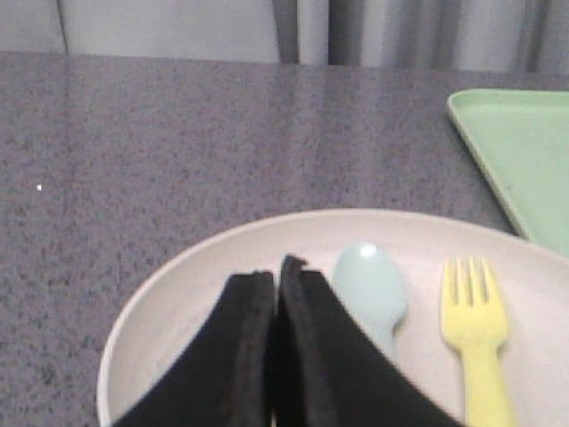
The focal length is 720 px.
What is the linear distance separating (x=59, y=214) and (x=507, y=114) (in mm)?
327

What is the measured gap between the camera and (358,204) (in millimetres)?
398

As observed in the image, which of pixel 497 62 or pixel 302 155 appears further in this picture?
pixel 497 62

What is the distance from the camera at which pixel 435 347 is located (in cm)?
29.0

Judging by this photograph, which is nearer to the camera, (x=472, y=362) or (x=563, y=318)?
(x=472, y=362)

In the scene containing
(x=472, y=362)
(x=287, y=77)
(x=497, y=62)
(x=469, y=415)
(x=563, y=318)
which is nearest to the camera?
(x=469, y=415)

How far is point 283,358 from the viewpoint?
4.34 inches

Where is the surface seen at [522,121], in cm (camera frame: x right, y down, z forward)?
(16.8, -6.5, 51.3)

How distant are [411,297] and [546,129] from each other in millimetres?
244

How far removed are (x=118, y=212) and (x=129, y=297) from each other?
0.258 ft

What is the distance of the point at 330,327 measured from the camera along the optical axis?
0.329ft

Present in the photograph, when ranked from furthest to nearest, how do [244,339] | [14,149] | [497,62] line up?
[497,62], [14,149], [244,339]

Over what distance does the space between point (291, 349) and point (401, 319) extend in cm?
20.8

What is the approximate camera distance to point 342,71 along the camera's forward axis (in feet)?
2.06

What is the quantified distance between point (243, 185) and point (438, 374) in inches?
6.94

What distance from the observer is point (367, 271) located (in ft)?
1.02

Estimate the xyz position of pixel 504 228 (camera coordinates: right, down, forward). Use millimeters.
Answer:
(114, 7, 381)

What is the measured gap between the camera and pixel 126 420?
0.08 m

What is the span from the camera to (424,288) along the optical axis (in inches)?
12.56

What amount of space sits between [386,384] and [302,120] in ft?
1.42

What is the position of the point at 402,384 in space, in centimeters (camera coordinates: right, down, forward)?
(1.3, 1.9, 8.4)

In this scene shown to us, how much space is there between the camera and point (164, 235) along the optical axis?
0.36 meters

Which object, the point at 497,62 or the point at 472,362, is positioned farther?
the point at 497,62
